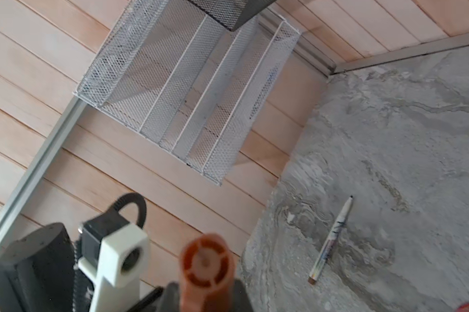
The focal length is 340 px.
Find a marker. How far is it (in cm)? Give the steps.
Pixel: (344, 211)
Endpoints: (310, 283), (352, 196)
Apparent span = sqrt((352 - 310)**2 + (283 - 196)**2) = 97 px
Physical span ~ 13.1 cm
Depth = focal length * physical span / apparent span = 340 * 13.1 / 97 = 45.9 cm
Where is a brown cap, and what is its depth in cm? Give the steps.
Pixel: (206, 255)
Endpoints: (180, 309), (230, 309)
Apparent span = 230 - 180 = 50 px
Physical span ~ 1.1 cm
Depth = focal length * physical span / apparent span = 340 * 1.1 / 50 = 7.5 cm
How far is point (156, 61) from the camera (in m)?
0.726
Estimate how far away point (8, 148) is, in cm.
65.6
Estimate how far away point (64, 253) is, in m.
0.310
